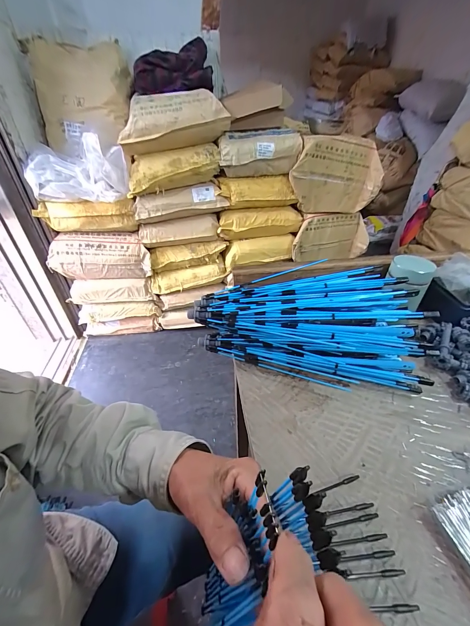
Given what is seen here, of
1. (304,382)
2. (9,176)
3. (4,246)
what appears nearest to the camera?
(304,382)

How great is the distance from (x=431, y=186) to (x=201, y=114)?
156.5 cm

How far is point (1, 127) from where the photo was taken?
98.6cm

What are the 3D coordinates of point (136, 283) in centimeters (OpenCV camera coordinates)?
(-51.2, -15.1, 139.4)

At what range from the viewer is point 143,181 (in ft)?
3.700

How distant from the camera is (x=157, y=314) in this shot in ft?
4.943

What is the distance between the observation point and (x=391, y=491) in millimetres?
278

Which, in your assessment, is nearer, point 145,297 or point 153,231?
point 153,231

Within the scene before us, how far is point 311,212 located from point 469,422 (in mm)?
1171

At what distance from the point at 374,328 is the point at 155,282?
48.62 inches

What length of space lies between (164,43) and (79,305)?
1185mm

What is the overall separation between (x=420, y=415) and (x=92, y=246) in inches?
53.30

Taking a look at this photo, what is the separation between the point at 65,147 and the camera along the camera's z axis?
1228 mm

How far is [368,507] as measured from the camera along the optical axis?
10.46 inches

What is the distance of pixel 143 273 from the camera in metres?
1.372

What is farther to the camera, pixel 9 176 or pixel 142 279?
pixel 142 279

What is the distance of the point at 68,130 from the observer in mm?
1172

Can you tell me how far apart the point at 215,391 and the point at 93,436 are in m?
1.048

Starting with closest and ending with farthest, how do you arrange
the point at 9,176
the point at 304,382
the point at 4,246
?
the point at 304,382 < the point at 9,176 < the point at 4,246

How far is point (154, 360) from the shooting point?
1408 mm

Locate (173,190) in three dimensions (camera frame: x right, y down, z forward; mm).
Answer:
(-275, -549, 1206)

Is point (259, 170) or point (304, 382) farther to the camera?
point (259, 170)

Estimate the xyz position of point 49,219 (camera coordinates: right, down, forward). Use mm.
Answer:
(-800, -403, 1161)
